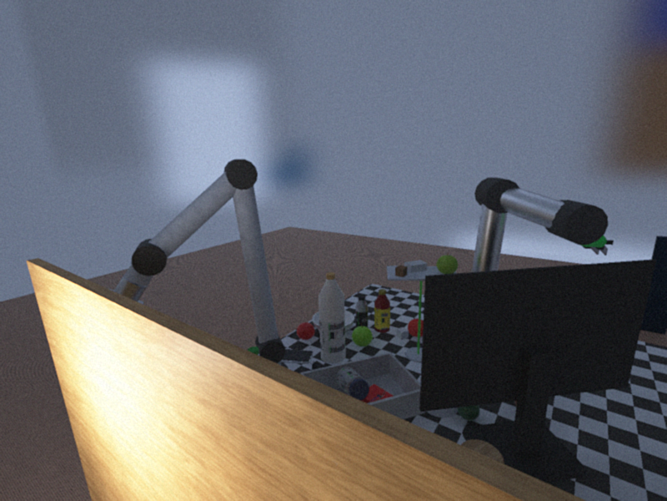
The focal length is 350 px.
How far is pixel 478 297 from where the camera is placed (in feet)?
2.302

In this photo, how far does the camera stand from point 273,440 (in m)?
0.332

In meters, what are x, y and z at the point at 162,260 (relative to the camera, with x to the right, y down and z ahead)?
(-0.430, 0.024, 0.877)

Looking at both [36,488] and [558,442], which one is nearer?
[558,442]

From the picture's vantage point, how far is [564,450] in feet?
2.677

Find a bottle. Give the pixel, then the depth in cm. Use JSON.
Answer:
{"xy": [382, 312], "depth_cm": 137.3}

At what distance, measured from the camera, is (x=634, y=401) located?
0.981 metres

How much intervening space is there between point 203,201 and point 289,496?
0.728 meters

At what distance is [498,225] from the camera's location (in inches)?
41.64

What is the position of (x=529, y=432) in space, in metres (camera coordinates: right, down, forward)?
(0.438, 0.404, 0.777)

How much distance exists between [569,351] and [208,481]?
2.480 ft

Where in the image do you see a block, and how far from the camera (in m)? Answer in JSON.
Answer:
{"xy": [416, 265], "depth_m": 1.144}

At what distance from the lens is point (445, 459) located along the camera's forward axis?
22.4 cm

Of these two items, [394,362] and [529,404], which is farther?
[394,362]

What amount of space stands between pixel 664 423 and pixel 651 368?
0.290 metres

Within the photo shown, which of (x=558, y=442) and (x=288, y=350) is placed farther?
(x=288, y=350)

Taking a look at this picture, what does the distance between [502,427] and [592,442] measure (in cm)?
20.3

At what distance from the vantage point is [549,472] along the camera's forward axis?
76.2 centimetres

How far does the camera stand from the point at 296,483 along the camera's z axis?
325 millimetres

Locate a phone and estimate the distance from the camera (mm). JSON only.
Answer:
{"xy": [298, 356], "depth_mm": 1231}
